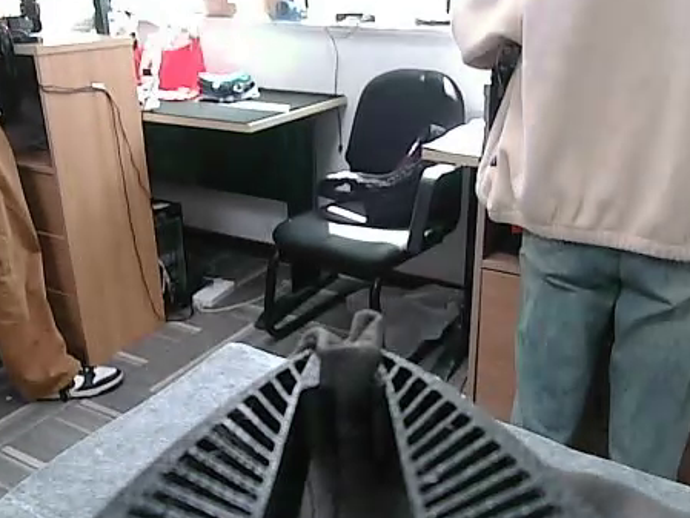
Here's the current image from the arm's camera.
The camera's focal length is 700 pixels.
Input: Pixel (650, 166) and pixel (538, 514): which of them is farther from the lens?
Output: pixel (650, 166)
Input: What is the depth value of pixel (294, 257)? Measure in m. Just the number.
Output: 2.09
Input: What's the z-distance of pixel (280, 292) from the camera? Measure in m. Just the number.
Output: 2.53
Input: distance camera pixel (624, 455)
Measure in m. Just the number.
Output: 1.17
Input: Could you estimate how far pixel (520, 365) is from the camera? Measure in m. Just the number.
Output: 1.22
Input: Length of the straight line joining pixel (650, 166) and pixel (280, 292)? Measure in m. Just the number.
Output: 1.73
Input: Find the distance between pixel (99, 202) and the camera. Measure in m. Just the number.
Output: 2.07
